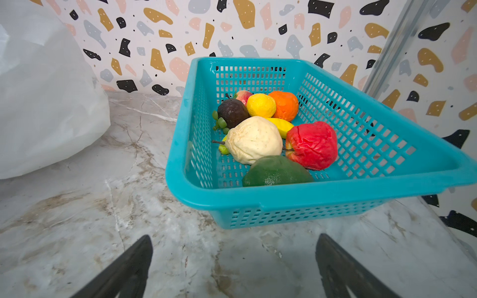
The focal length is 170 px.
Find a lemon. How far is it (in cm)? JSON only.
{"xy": [260, 103], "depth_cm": 31.1}
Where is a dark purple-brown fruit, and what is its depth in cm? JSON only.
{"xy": [232, 111], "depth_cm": 30.5}
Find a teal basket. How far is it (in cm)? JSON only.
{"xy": [395, 162], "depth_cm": 19.4}
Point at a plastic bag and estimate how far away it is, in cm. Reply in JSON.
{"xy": [53, 97], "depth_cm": 21.6}
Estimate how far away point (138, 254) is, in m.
0.08
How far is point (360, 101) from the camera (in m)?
0.24
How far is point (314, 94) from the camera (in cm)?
34.1
